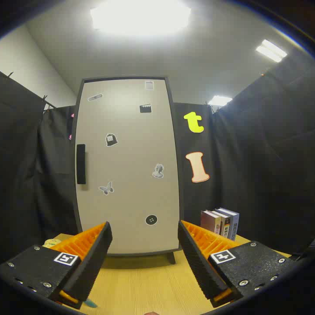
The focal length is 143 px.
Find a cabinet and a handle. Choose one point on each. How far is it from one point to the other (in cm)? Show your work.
Cabinet: at (127, 166), depth ≈ 46.0 cm
Handle: at (80, 164), depth ≈ 43.0 cm
Offset across the image ≈ 15.2 cm
Depth offset = 46.0 - 43.0 = 3.0 cm
Total distance = sqrt(offset across the image^2 + depth offset^2) = sqrt(15.2^2 + 3.0^2) = 15.5 cm
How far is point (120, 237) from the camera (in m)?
0.420
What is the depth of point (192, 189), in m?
1.235
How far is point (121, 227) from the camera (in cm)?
42.7
